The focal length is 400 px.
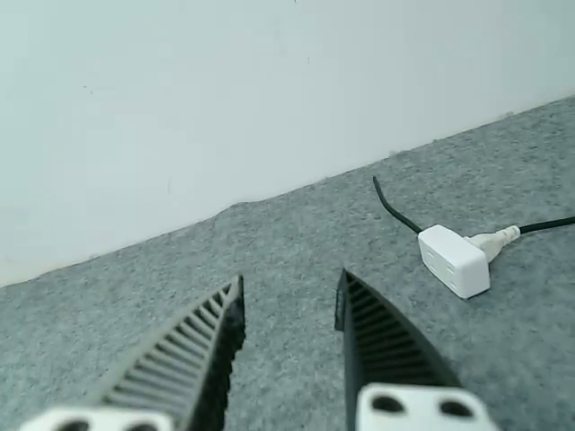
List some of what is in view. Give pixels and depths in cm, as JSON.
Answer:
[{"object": "white socket block", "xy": [453, 259], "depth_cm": 24.8}]

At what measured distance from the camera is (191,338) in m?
0.095

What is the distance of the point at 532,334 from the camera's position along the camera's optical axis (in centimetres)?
22.2

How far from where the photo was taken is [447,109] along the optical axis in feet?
1.388

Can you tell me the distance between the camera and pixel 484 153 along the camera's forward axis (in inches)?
15.30

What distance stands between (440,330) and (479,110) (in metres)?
0.276

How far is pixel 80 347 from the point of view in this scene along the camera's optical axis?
35.4 centimetres

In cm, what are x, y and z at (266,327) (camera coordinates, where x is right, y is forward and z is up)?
(-1.4, 29.6, -8.2)

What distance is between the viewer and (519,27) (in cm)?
38.6

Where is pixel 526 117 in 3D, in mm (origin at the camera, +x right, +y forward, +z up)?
(246, 416, 101)

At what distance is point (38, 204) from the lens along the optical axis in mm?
459

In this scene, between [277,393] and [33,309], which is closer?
[277,393]

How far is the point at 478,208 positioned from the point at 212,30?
0.931 ft

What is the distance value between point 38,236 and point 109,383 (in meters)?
0.473

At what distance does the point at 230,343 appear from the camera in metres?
0.106

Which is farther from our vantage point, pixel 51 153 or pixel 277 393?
pixel 51 153

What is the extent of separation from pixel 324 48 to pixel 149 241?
0.289 meters

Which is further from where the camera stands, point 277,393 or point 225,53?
point 225,53
